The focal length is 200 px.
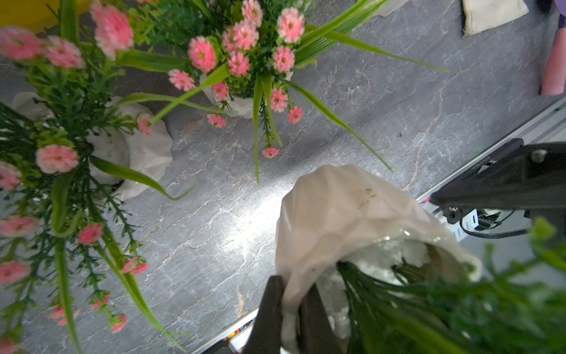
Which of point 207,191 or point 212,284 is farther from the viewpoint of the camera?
point 212,284

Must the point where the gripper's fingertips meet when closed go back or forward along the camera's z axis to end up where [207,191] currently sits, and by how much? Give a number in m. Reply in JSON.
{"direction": "forward", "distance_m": 0.153}

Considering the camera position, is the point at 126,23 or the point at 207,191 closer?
the point at 126,23

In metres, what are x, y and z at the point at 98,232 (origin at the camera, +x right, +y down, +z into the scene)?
(-0.102, 0.030, 0.109)

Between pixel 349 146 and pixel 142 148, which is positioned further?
pixel 349 146

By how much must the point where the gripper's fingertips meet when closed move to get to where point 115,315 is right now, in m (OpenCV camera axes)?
(-0.118, 0.041, 0.042)

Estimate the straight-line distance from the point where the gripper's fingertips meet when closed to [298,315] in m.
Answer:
0.02

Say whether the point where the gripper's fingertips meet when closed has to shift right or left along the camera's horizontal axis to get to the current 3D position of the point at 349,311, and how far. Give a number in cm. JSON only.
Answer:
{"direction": "right", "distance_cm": 2.8}

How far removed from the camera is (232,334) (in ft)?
0.95

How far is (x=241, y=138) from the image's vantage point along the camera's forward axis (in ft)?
0.81

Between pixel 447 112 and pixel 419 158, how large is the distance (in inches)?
3.24

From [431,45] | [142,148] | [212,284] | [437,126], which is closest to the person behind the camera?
[142,148]

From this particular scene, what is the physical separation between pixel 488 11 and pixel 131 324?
653 mm

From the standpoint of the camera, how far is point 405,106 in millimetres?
300

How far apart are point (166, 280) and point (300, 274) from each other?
0.25m

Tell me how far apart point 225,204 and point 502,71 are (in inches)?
19.58

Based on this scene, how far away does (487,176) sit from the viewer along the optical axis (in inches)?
4.16

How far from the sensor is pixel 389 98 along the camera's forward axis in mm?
291

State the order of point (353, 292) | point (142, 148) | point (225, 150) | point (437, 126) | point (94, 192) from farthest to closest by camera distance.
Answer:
point (437, 126)
point (225, 150)
point (142, 148)
point (94, 192)
point (353, 292)

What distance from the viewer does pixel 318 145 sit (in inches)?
10.84

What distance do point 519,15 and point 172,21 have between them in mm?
521

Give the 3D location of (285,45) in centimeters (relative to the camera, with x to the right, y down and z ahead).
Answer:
(0.0, -5.7, 9.5)

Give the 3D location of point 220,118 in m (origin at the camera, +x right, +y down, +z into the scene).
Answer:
(-0.039, -0.032, 0.121)

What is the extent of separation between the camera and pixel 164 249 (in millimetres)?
246

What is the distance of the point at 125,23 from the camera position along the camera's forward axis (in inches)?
2.62

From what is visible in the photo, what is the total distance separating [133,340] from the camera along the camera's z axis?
256mm
